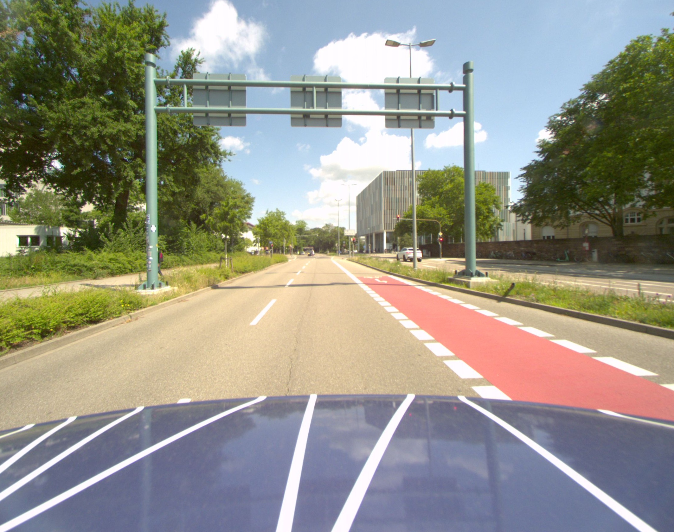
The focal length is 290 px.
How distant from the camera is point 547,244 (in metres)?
32.1

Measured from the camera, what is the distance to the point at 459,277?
10736 millimetres

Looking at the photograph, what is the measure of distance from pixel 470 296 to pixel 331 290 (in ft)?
15.8

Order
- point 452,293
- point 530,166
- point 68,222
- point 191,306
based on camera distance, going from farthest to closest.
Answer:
1. point 68,222
2. point 530,166
3. point 452,293
4. point 191,306

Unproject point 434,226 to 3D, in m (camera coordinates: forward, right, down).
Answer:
(47.66, 15.33, -6.40)

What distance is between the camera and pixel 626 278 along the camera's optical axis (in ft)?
57.8

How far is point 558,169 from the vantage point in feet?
86.2

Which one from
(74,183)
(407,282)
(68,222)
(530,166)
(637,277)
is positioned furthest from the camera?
(68,222)

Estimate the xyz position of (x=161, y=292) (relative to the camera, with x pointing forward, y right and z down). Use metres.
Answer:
(8.80, -5.65, 0.85)

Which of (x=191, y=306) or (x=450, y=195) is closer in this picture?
(x=191, y=306)

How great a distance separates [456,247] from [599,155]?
2559 cm

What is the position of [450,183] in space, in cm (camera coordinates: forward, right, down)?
(4828, 1826, -1362)

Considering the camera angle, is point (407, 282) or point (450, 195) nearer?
point (407, 282)

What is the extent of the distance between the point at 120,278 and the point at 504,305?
17049mm

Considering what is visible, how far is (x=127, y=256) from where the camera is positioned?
634 inches

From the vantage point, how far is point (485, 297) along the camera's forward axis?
8602mm

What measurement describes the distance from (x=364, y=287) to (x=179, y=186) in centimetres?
1731

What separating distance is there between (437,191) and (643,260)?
30.2 meters

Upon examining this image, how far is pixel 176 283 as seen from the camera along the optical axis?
10669mm

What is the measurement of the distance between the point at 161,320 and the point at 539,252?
37.0 meters

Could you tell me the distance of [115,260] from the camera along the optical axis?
48.5 feet

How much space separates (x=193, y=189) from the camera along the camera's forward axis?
2684cm

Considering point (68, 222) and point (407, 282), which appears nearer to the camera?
point (407, 282)
